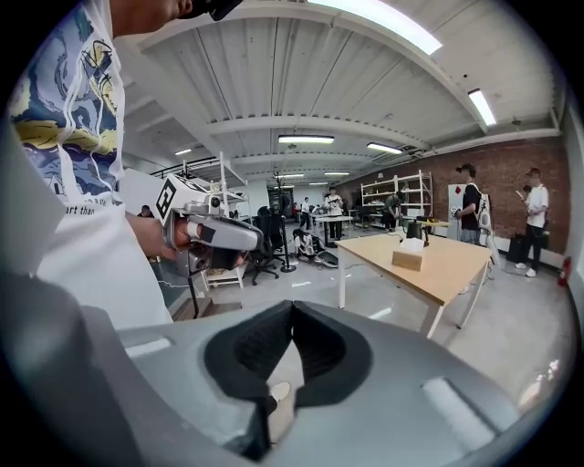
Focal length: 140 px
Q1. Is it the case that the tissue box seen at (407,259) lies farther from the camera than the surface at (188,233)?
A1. yes

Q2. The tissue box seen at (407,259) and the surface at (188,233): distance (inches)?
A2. 33.9 inches

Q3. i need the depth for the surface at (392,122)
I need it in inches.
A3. 83.1 inches

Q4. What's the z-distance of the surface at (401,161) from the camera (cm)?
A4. 375.4 centimeters

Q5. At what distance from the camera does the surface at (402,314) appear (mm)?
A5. 1101 millimeters

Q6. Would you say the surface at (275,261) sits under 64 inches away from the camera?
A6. no

